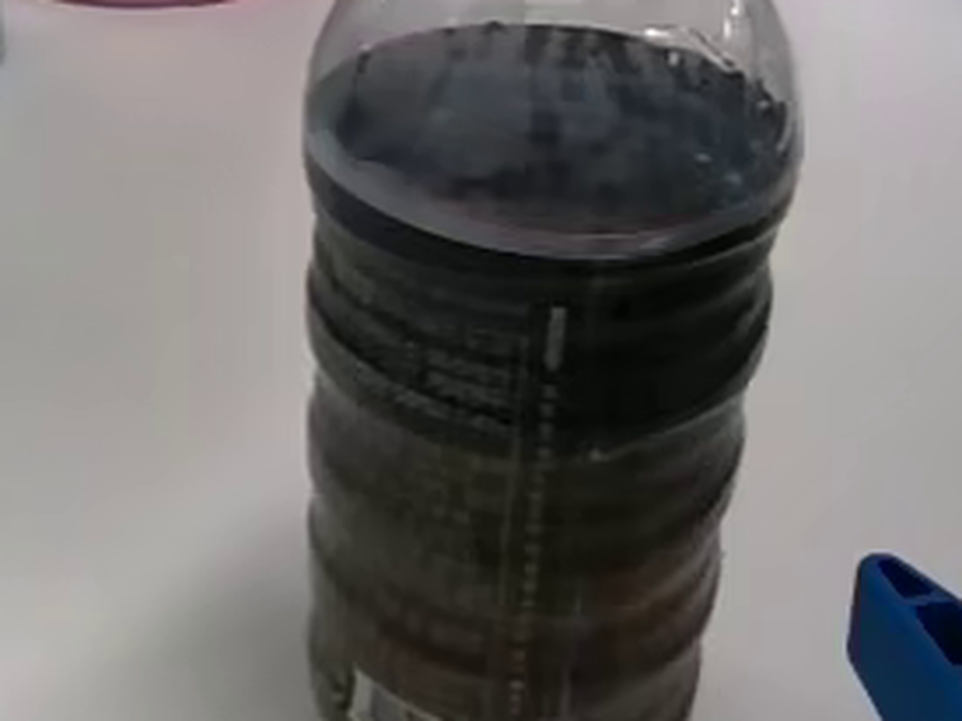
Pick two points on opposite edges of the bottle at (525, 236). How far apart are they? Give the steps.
True span ≈ 6.1 cm
Edge pixels: (316, 236), (771, 236)
Span in pixels = 771 − 316 = 455 px
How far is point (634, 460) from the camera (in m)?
0.19
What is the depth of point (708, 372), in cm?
18.7
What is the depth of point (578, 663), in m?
0.21
